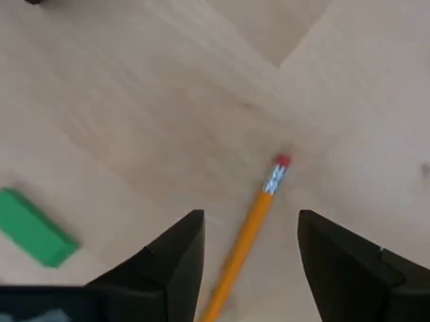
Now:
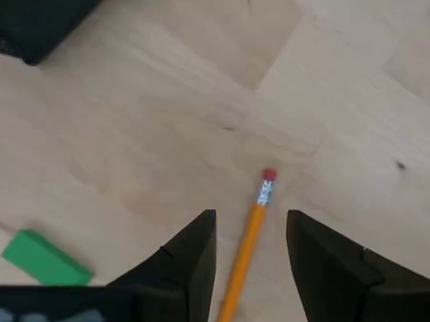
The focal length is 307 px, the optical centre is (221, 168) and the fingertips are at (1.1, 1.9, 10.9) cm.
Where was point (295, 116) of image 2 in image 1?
[318, 102]
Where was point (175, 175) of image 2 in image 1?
[179, 151]
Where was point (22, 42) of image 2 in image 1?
out of view
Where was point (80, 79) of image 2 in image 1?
[88, 27]
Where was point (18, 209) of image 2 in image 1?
[3, 165]
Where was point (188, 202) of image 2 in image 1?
[188, 181]
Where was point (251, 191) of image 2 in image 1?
[259, 177]
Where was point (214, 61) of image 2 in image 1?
[240, 28]
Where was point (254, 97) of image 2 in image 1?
[278, 74]
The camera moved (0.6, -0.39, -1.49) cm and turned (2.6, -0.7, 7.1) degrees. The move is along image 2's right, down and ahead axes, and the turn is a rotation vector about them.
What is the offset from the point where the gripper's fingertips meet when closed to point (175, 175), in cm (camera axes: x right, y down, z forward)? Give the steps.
Same point in image 1: (179, 151)
Lens distortion: small
Corrected for the turn = (179, 151) rotated by (-2.6, 0.7, -7.1) degrees = (182, 170)
Disparity in x = 182 - 175 = 7 px, too small to triangulate
Estimated depth ≈ 17.3 cm
Right of the camera = (x - centre x) × depth / focal length = (175 - 221) × 17.3 / 307 = -2.6 cm
Down from the camera = (y - centre y) × depth / focal length = (175 - 168) × 17.3 / 307 = 0.4 cm
Offset = (right, down, depth) - fingertips = (-2.6, 0.4, 17.3) - (1.1, 1.9, 10.9) = (-3.7, -1.5, 6.4) cm
Would the fingertips close on that exact spot? no
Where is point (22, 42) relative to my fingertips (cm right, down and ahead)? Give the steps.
Same point in image 1: out of view, so can't triangulate
Estimated depth ≈ 14.3 cm
Right of the camera ≈ -9.4 cm
Down from the camera ≈ -6.0 cm
Offset = (right, down, depth) - fingertips = (-9.4, -6.0, 14.3) - (1.1, 1.9, 10.9) = (-10.5, -7.9, 3.4) cm
Would the fingertips close on that exact spot? no
